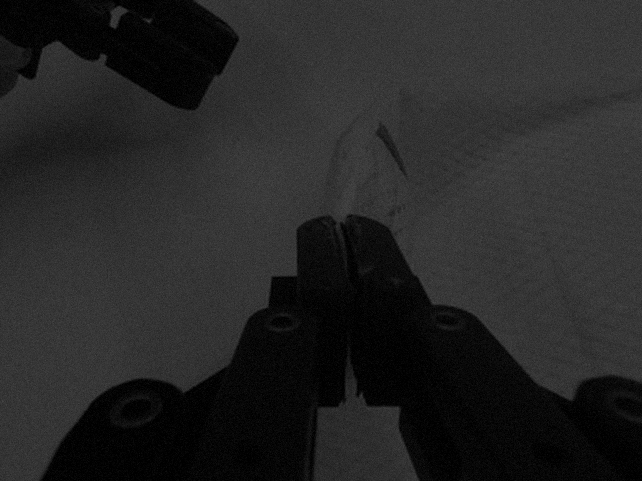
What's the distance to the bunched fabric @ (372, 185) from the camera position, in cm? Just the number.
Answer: 13.6
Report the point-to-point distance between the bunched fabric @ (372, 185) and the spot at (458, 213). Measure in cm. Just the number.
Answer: 7.4
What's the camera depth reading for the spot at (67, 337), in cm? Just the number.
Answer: 21.2
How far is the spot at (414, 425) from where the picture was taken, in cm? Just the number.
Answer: 7.4
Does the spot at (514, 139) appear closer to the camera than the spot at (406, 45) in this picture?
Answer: Yes.
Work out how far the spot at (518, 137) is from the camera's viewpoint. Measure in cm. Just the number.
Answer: 20.6
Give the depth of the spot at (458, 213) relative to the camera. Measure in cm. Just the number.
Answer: 19.4
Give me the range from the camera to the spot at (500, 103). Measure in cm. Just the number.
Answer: 21.8
